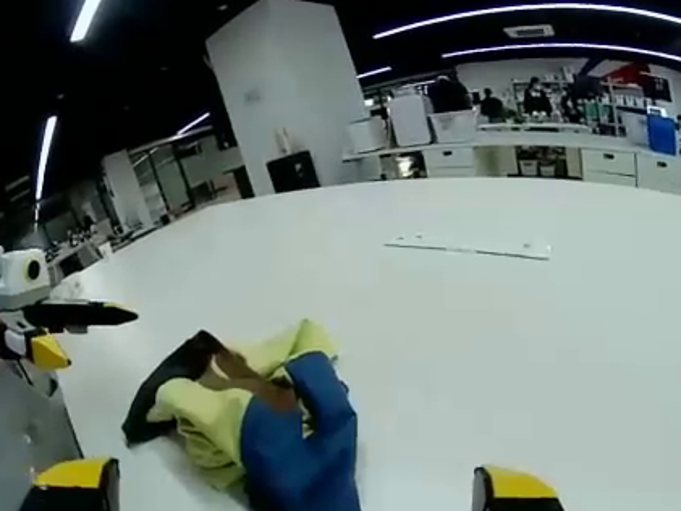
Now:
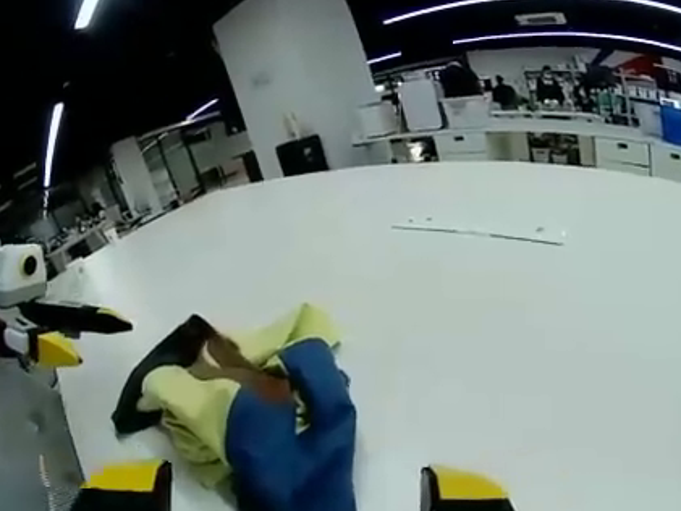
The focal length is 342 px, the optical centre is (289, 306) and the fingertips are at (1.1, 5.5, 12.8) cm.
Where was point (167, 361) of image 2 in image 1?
[177, 373]
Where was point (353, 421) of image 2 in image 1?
[354, 426]
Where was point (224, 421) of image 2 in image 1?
[238, 427]
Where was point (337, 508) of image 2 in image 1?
[339, 504]
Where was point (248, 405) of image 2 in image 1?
[260, 412]
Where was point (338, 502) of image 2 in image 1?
[341, 498]
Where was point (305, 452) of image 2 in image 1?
[311, 455]
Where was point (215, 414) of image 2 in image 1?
[230, 421]
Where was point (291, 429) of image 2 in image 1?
[299, 434]
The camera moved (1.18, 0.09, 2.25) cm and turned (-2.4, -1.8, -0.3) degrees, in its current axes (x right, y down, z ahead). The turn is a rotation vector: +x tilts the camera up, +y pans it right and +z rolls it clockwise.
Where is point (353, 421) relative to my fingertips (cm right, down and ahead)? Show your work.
Same point in image 1: (354, 426)
Lens distortion: small
With the camera's turn undone = (354, 426) rotated by (2.4, 1.8, 0.3) degrees = (364, 411)
Shift in x = 364 - 353 = 11 px
Pixels from centre = 364 - 289 = 75 px
Depth = (focal length * move right - pixels from centre * move ahead) / shift = (342 * 1.18 - 75 * 2.25) / 11 = (403.56 - 168.75) / 11 = 234.81 / 11 = 21.3 cm
Right of the camera ~ 4.2 cm
Down from the camera ~ 7.5 cm
From the fingertips = (right, down, depth) - fingertips = (4.2, 7.5, 21.3) - (1.1, 5.5, 12.8) = (3.1, 2.0, 8.5) cm
Between the fingers? no
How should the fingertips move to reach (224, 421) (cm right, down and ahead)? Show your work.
Same point in image 1: (238, 427)
Lens distortion: small
With the camera's turn undone = (238, 427) rotated by (2.4, 1.8, 0.3) degrees = (249, 410)
Shift in x = 249 - 224 = 25 px
Pixels from centre = 249 - 289 = -40 px
Depth = (focal length * move right - pixels from centre * move ahead) / shift = (342 * 1.18 - (-40) * 2.25) / 25 = (403.56 - (-90)) / 25 = 493.56 / 25 = 19.7 cm
Right of the camera ~ -4.0 cm
Down from the camera ~ 7.0 cm
From the fingertips = (right, down, depth) - fingertips = (-4.0, 7.0, 19.7) - (1.1, 5.5, 12.8) = (-5.1, 1.5, 6.9) cm
Between the fingers? no
